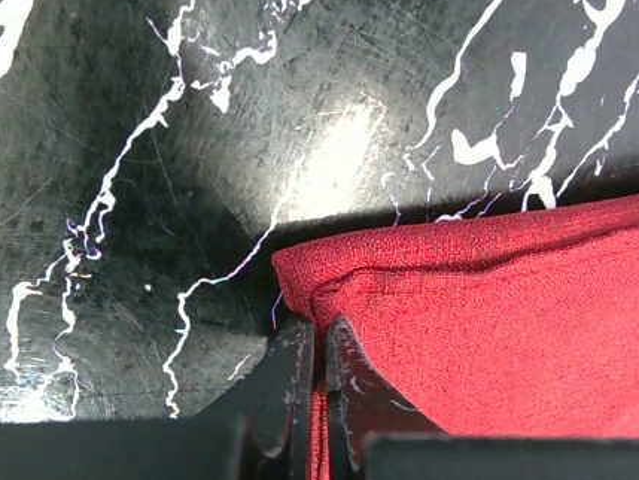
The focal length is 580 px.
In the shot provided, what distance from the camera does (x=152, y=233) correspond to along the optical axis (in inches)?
4.84

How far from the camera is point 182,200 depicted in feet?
0.400

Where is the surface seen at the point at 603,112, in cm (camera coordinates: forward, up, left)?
(15.9, 3.5, -7.9)

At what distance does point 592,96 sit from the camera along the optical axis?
0.154m

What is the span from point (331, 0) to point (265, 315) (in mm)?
74

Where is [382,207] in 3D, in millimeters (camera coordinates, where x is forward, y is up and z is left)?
(144, 8, -16)

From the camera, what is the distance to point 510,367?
192mm

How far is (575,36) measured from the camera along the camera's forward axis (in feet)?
0.468

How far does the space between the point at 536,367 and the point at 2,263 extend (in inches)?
6.54

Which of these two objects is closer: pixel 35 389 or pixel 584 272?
pixel 35 389

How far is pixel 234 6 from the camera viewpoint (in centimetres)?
10.8

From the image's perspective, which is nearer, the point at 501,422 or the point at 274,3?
the point at 274,3

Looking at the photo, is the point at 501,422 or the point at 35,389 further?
the point at 501,422

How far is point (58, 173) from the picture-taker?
0.109 m

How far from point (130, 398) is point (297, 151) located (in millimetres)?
72

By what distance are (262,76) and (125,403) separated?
8.4 cm

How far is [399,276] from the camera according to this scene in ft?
0.489

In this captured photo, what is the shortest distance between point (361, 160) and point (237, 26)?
0.042m

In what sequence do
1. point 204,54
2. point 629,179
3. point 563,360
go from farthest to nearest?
point 563,360 > point 629,179 > point 204,54

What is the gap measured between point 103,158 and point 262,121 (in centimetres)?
3.2

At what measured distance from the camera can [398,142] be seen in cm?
13.7

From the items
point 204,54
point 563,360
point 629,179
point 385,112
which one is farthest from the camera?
point 563,360

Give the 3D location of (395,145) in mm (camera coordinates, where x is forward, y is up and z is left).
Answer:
(137, 22, -18)
